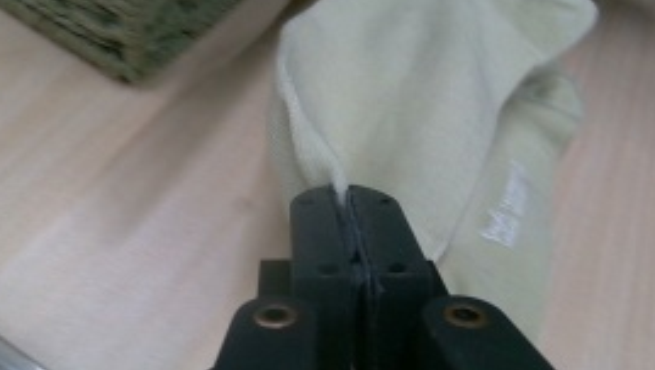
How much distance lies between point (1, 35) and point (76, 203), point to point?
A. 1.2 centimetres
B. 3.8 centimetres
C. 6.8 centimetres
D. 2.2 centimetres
C
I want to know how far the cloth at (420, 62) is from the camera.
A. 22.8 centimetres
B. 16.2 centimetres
B
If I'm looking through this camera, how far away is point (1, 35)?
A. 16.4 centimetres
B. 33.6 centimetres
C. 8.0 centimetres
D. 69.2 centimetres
A
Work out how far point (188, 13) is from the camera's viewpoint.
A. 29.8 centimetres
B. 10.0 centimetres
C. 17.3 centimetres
C
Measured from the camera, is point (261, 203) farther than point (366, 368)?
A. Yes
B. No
A
